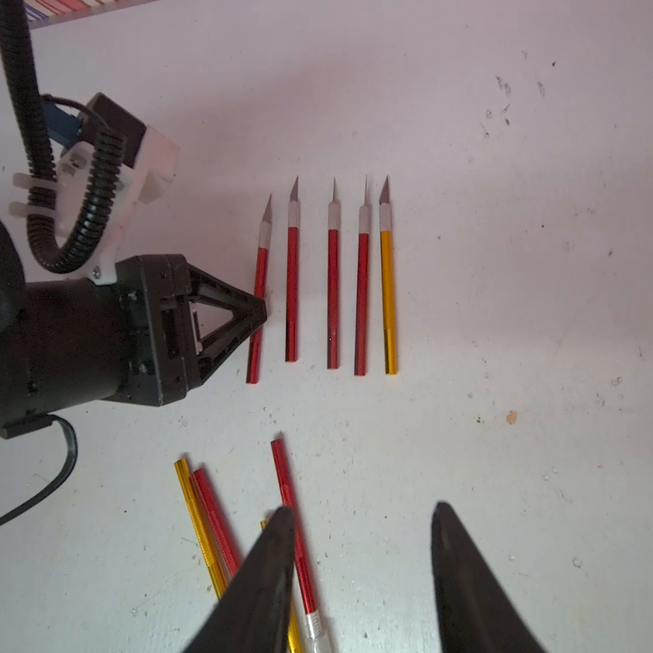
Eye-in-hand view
How far in the gripper's pointing direction does the whitish protective caps seen at (318,625) lie beyond the fingertips? Give it in mm. Just the number.

66

wrist view, fingers at the whitish protective caps seen at (318,625), up or down?

down

Estimate the left/right move needed to align the gripper with the whitish protective caps seen at (318,625). Give it in mm. Just the number. Positive means left.

29

